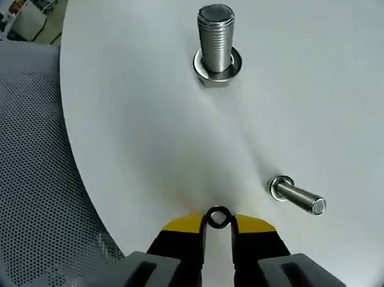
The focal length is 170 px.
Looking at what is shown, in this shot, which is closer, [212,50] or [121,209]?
[212,50]

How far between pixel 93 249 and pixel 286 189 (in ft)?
0.66

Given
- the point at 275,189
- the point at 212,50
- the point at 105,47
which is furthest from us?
the point at 105,47

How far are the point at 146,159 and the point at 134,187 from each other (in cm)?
2.6

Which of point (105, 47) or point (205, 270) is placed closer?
point (205, 270)

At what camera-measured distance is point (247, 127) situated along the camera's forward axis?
0.12 meters

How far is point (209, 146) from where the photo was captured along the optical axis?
0.13 meters

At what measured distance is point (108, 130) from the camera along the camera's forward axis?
143 millimetres

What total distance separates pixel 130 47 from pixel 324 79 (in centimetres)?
19.7

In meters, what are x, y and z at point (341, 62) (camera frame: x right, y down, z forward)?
(0.160, -0.091, 0.114)

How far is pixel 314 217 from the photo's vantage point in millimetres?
110

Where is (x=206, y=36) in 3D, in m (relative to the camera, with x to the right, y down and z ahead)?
(0.006, -0.057, 0.076)

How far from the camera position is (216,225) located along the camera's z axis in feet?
0.39

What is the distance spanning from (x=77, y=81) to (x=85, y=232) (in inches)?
6.68

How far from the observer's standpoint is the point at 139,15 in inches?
6.01

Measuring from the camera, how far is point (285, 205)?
0.380 ft

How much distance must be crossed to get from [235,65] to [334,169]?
0.12 meters

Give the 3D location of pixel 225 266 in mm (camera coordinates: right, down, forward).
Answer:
(26, 109, 119)

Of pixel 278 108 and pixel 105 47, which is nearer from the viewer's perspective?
pixel 278 108

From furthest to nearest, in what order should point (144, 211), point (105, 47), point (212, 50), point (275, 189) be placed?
point (105, 47) → point (144, 211) → point (275, 189) → point (212, 50)

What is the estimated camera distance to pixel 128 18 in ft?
0.51

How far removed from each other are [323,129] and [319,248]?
118 millimetres

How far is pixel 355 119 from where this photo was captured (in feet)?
0.36
